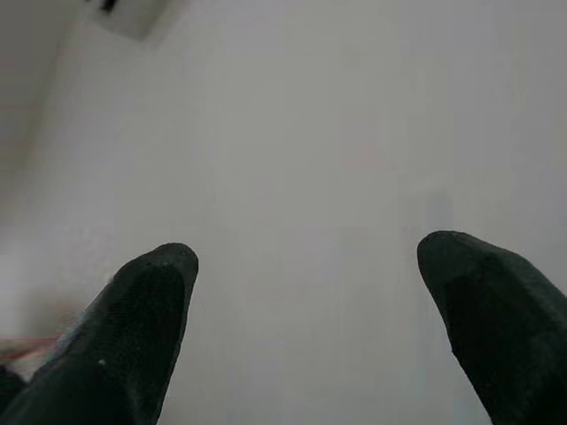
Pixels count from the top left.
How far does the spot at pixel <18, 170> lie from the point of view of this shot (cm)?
91.9 centimetres
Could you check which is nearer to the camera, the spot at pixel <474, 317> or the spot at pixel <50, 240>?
the spot at pixel <474, 317>
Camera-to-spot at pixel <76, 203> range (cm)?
82.3 centimetres
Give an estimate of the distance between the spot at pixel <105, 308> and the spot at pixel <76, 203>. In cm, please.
88.2 centimetres
